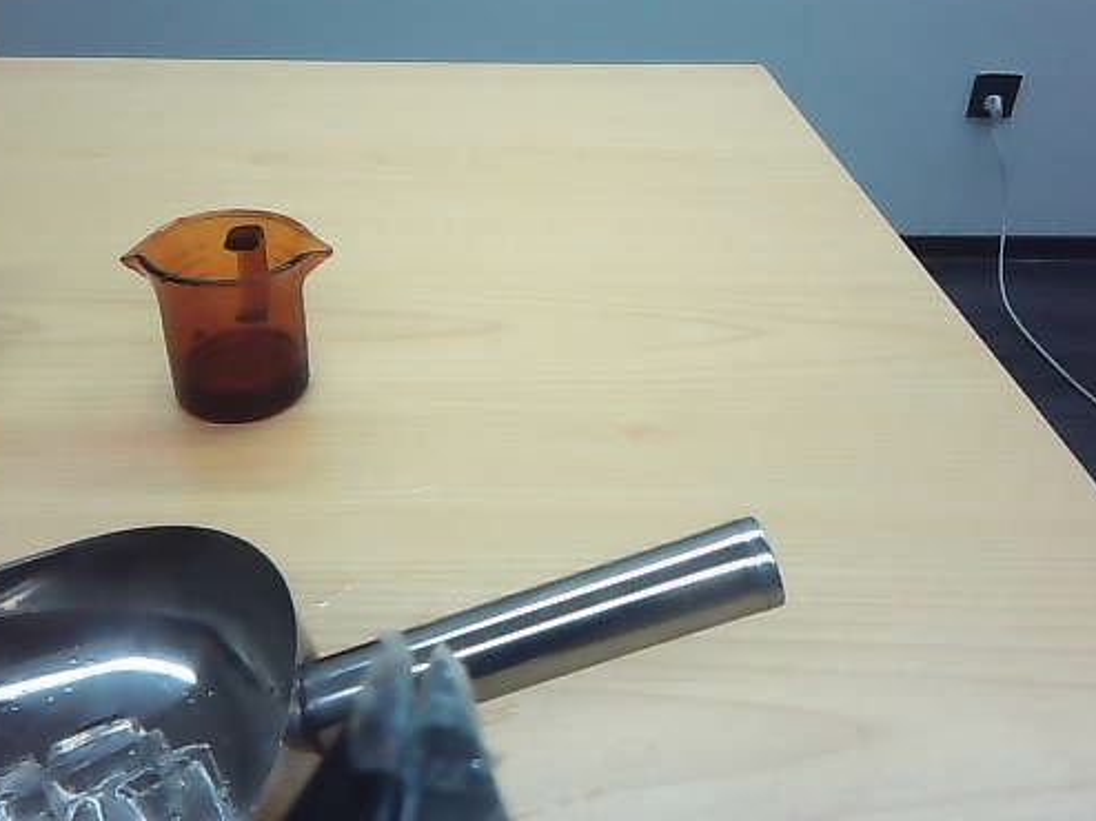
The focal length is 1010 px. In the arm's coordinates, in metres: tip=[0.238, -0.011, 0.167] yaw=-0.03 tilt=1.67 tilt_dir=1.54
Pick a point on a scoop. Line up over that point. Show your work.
Scoop: pixel (158, 631)
Where the gripper would land: below the picture
Error right in the picture ≈ -0.075 m
Error up in the picture ≈ 0.106 m
Picture right, in the arm's axes = (cos(yaw), sin(yaw)) = (cos(-0.03), sin(-0.03)) = (1.000, -0.030)
Picture up, in the arm's axes = (-sin(yaw), cos(yaw)) = (0.030, 1.000)
Move = error right × picture right + error up × picture up = -0.075 × (1.000, -0.030) + 0.106 × (0.030, 1.000) = (-0.072, 0.108) m
Target = tip + move = (0.238, -0.011) + (-0.072, 0.108) = (0.166, 0.097) m
Distance to move = √((-0.072)² + 0.108²) = 0.130 m
Already lined up (within 0.02 m)? 0.130 ≥ 0.02, so no
